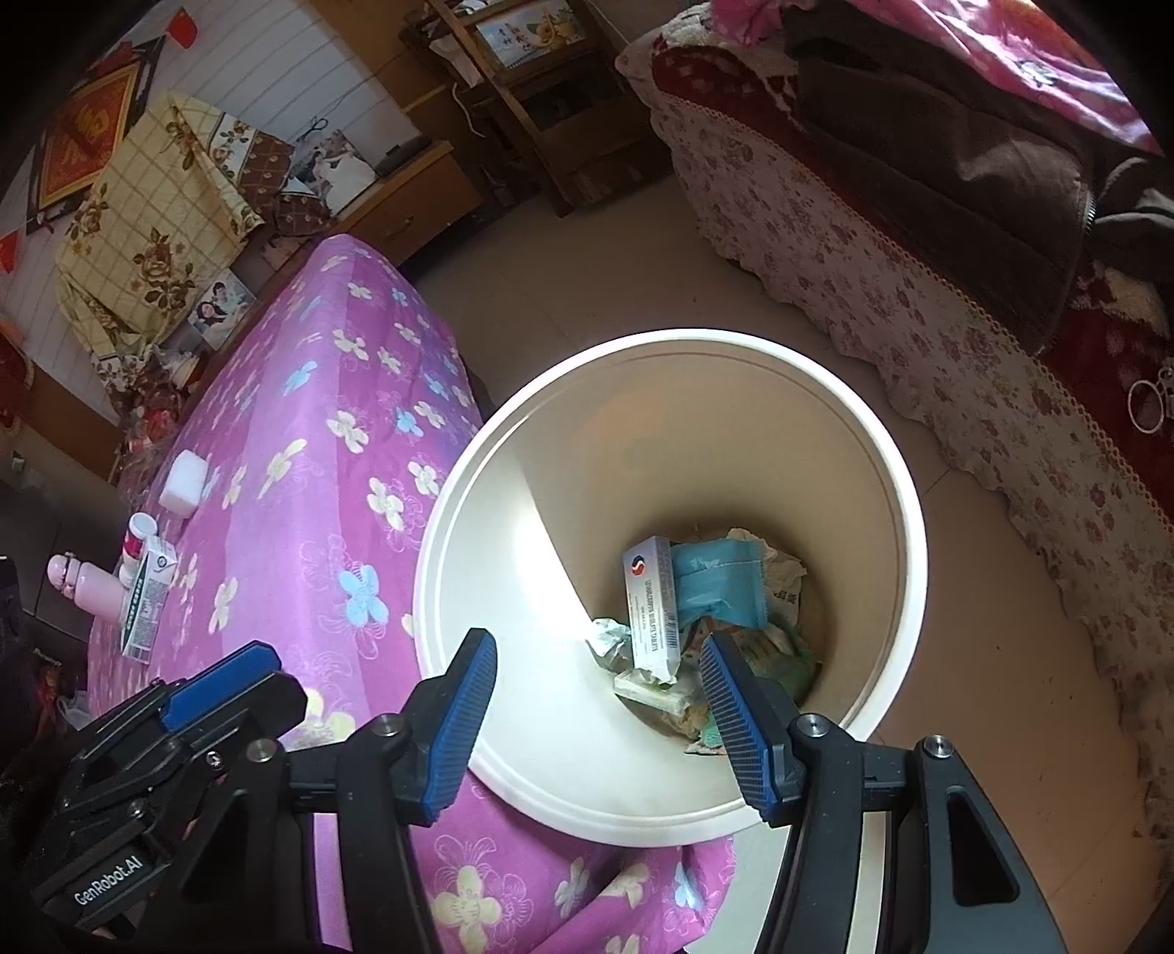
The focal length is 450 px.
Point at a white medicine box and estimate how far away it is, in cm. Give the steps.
Pixel: (652, 605)
Endpoints: (645, 540), (660, 683)
Apparent span = √((660 - 645)² + (683 - 540)²) = 144 px
Real span ≈ 12.2 cm
Depth = focal length × real span / apparent span = 450 × 12.2 / 144 = 38.1 cm
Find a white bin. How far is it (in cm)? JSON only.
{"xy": [906, 528], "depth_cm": 15.1}
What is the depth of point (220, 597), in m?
0.203
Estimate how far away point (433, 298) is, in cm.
123.7
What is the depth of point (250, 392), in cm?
35.1
